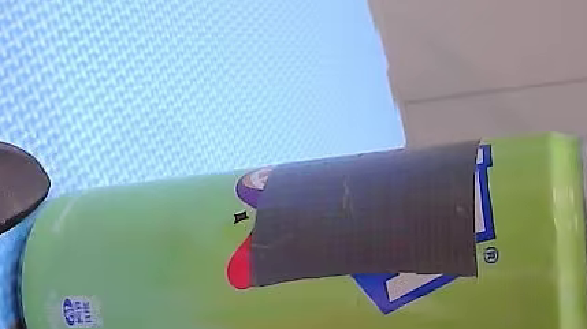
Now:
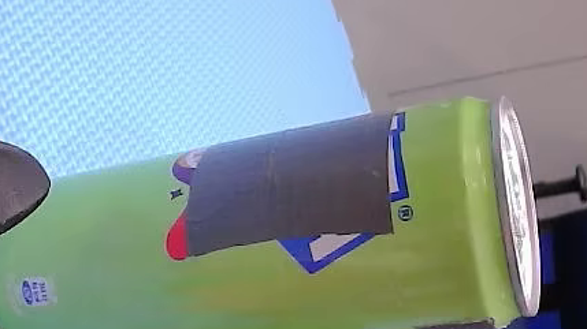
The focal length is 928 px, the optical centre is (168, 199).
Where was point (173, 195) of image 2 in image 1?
[237, 219]
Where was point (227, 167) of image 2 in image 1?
[298, 191]
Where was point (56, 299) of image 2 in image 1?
[101, 321]
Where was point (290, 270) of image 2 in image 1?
[363, 309]
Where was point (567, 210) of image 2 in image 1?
hidden
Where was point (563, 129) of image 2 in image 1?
hidden
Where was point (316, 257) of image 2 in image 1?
[392, 296]
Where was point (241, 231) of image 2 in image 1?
[312, 263]
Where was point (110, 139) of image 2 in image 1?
[154, 145]
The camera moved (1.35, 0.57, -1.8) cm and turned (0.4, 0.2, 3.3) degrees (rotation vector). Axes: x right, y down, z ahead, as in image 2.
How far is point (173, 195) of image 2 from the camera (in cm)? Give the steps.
In image 1: (237, 219)
Lens distortion: small
Corrected for the turn = (237, 219) rotated by (-0.4, -0.2, -3.3) degrees = (235, 222)
Parallax in x = 235 - 173 = 62 px
Pixels from centre = 235 - 168 = 67 px
Depth = (focal length · move right - pixels from centre · move ahead) / parallax = (928 · 1.35 - 67 · (-1.8)) / 62 = (1252.8 - (-120.6)) / 62 = 1373.4 / 62 = 22.2 cm
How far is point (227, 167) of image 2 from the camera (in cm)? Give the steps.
In image 1: (298, 191)
Lens distortion: small
Corrected for the turn = (298, 191) rotated by (-0.4, -0.2, -3.3) degrees = (294, 190)
Parallax in x = 294 - 227 = 67 px
Pixels from centre = 294 - 168 = 126 px
Depth = (focal length · move right - pixels from centre · move ahead) / parallax = (928 · 1.35 - 126 · (-1.8)) / 67 = (1252.8 - (-226.8)) / 67 = 1479.6 / 67 = 22.1 cm
